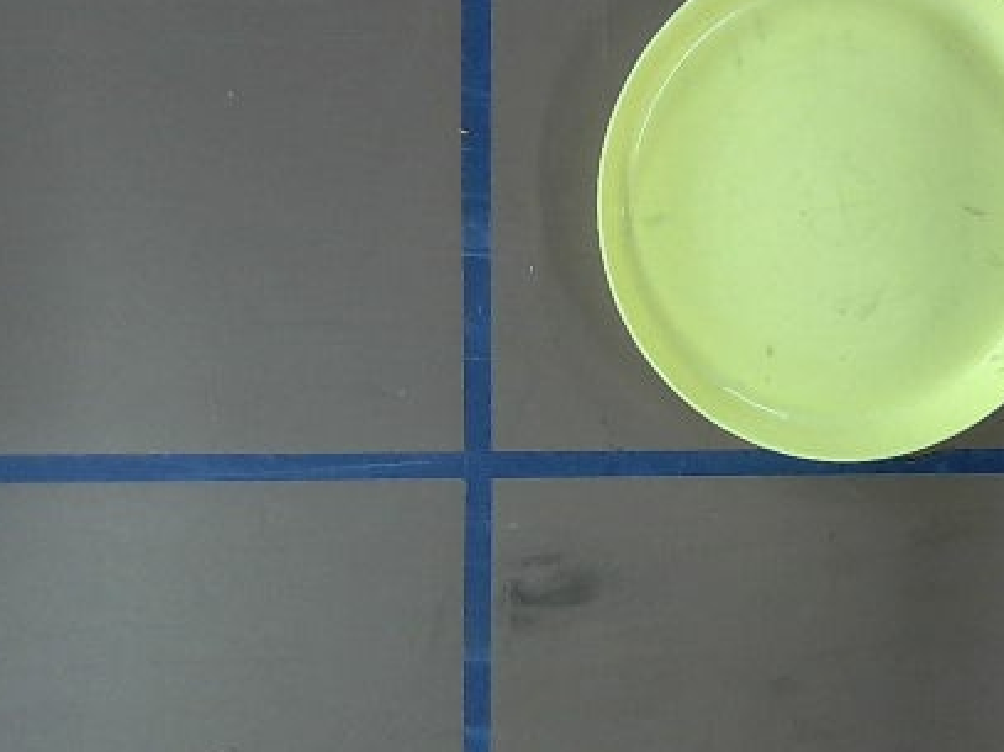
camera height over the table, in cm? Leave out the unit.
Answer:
41.7
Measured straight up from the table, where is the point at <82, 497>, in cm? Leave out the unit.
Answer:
0.0
